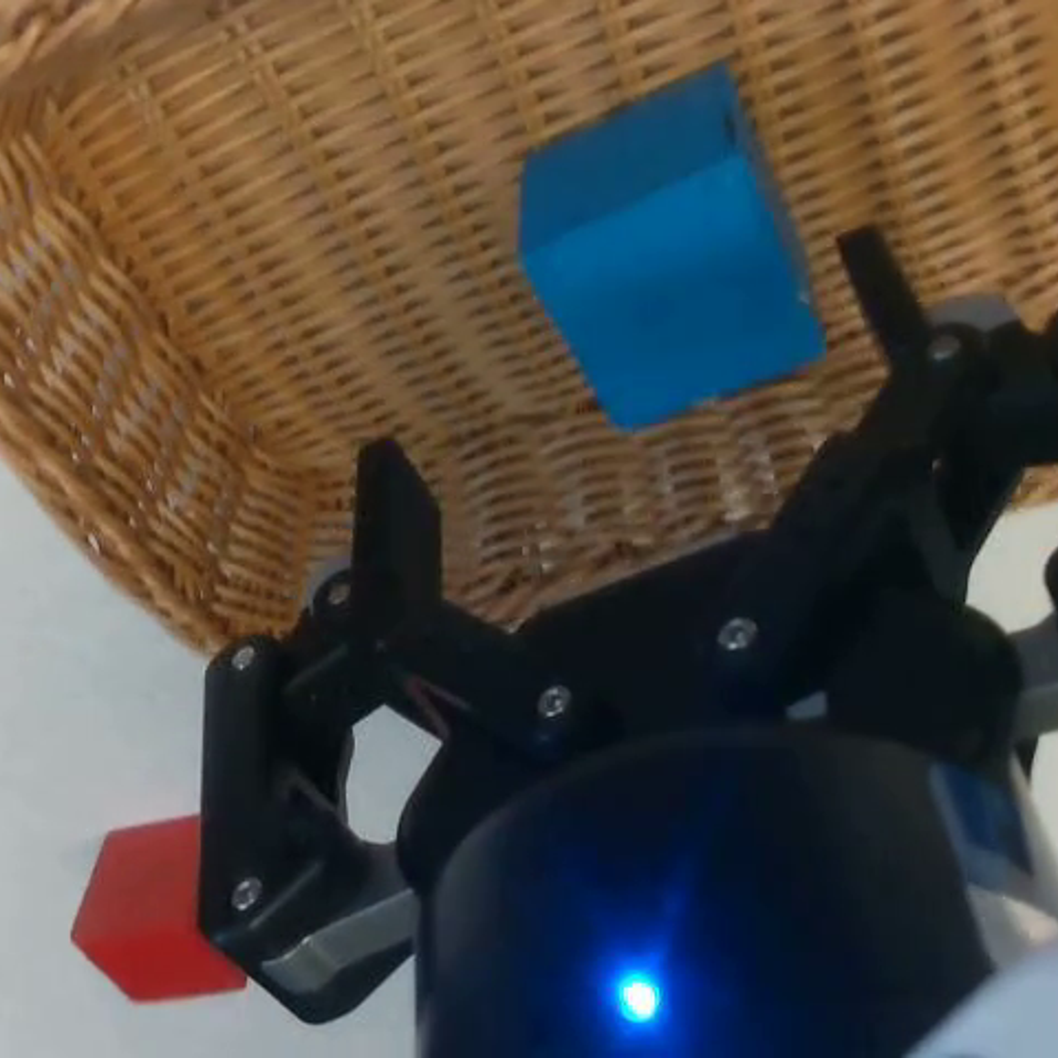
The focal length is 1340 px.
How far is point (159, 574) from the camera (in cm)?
35.3
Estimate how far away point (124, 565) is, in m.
0.352
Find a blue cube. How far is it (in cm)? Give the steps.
Position in the image: (671, 245)
Opposite edges: (606, 120), (718, 398)
Span in pixels = √((718 - 606)² + (398 - 120)²) = 300 px
Actual span ≈ 6.7 cm
Distance = focal length × actual span / span in pixels = 1340 × 6.7 / 300 = 29.9 cm
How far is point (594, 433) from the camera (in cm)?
35.4
